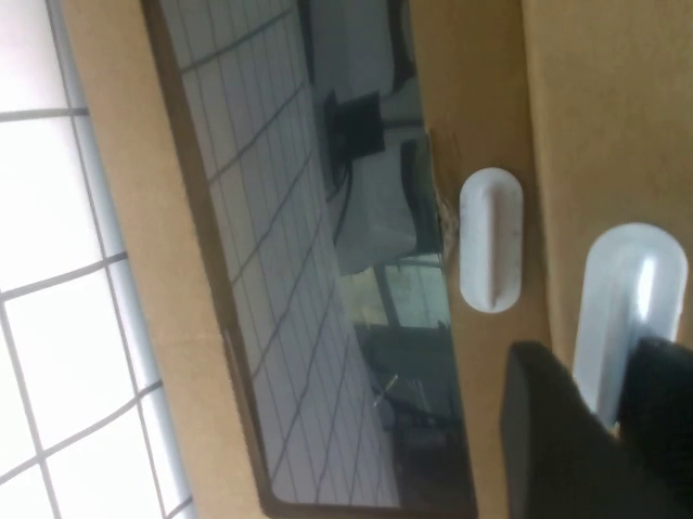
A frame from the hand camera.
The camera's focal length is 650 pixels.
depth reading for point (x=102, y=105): 207 mm
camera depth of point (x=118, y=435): 220 mm
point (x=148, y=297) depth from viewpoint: 225 mm
